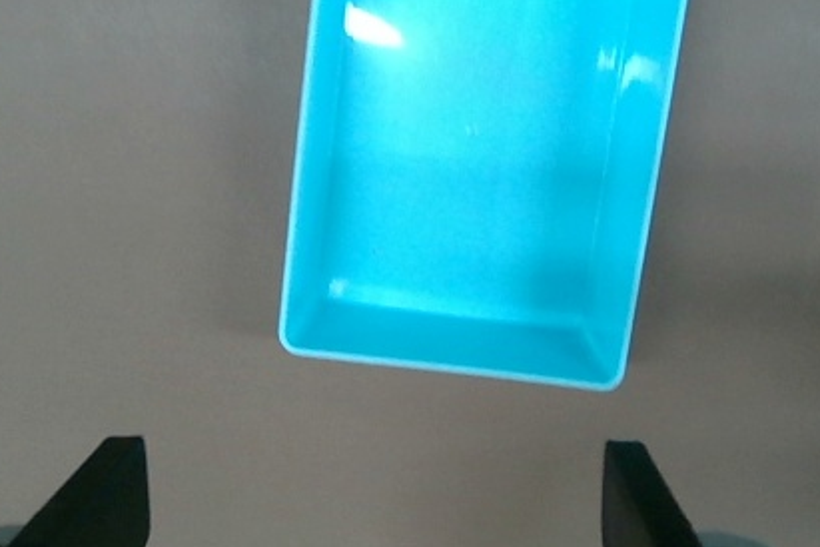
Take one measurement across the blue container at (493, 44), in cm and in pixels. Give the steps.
True size: about 24.8 cm
Opposite edges: (301, 111), (661, 155)
Size in pixels = sqrt((661 - 301)^2 + (155 - 111)^2) = 363 px
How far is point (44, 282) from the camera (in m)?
0.63
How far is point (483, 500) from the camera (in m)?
0.66
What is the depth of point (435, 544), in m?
0.67
